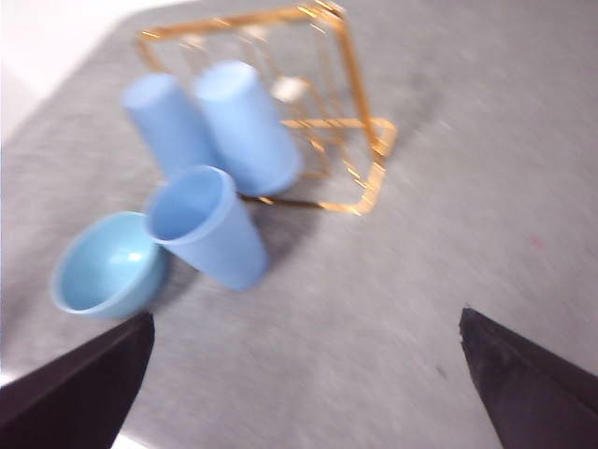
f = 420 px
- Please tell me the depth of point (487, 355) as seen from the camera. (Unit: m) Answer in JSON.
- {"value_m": 0.105}
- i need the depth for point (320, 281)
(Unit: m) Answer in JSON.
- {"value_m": 0.397}
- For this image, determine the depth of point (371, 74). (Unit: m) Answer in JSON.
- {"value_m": 0.556}
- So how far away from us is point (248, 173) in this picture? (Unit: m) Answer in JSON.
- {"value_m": 0.414}
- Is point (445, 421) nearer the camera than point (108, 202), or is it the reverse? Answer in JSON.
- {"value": "point (445, 421)"}
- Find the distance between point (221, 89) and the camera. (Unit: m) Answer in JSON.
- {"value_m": 0.369}
